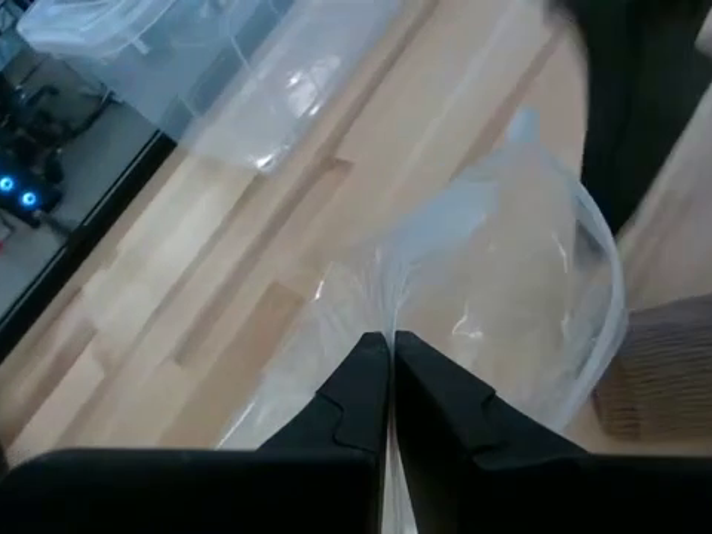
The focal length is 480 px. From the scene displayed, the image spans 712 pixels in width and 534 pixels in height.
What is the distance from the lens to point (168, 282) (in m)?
0.37

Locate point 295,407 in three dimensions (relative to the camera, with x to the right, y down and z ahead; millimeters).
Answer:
(-33, 77, 261)

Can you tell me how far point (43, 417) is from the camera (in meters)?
0.35

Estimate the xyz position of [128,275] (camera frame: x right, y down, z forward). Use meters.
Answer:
(-0.195, 0.007, 0.398)

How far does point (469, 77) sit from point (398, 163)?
7.9cm

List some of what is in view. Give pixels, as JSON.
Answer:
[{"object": "crinkled clear plastic bag", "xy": [503, 254]}]

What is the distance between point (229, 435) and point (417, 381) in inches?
8.79

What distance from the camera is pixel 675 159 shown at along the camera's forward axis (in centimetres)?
24.0

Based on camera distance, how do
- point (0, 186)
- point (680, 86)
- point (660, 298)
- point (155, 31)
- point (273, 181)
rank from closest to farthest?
1. point (680, 86)
2. point (660, 298)
3. point (155, 31)
4. point (273, 181)
5. point (0, 186)

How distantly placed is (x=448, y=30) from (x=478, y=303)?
0.24m

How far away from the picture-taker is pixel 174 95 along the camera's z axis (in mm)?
301

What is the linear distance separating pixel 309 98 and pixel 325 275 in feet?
0.56

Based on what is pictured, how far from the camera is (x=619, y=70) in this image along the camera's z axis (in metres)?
0.14

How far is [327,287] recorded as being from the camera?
0.967 feet

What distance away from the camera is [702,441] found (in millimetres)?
180

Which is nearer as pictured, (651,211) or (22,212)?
(651,211)

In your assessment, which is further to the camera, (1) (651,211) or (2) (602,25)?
(1) (651,211)

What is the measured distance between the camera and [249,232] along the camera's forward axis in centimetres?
35.4
